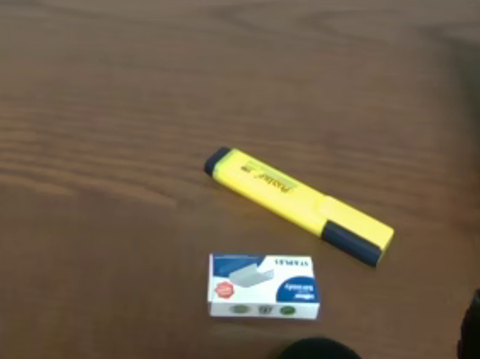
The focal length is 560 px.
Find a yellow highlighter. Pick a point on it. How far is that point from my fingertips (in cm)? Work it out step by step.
Where the fingertips would meet: pixel (198, 317), depth ~ 9.5 cm
Yellow highlighter: pixel (329, 220), depth ~ 30.6 cm
Ahead = object depth - fingertip depth = 30.6 - 9.5 = 21.1 cm
Right of the fingertips ~ 7.0 cm
Down from the fingertips ~ 2.1 cm
Straight-line distance = sqrt(ahead**2 + right**2 + down**2) = sqrt(21.1**2 + 7.0**2 + 2.1**2) = 22.3 cm
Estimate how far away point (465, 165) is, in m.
0.367
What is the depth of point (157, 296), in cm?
28.0
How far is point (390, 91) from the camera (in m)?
0.434
